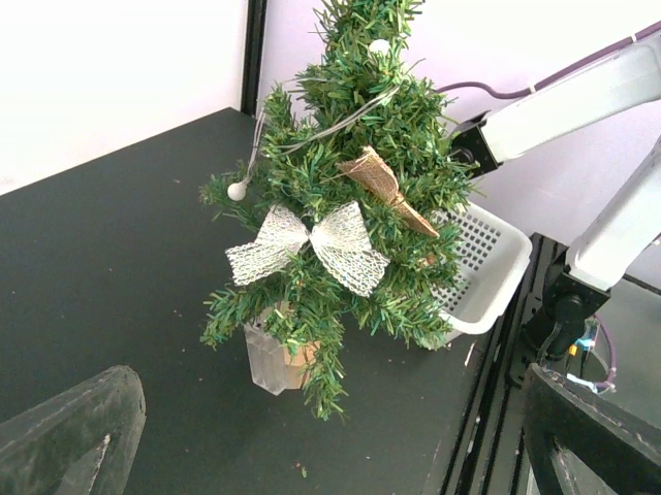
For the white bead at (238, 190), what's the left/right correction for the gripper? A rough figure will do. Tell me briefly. My estimate is 3 in left.
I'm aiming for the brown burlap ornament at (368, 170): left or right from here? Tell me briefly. Right, no doubt.
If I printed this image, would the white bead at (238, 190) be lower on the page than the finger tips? No.
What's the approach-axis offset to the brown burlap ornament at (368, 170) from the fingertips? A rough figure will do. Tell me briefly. About 7 in, forward only.
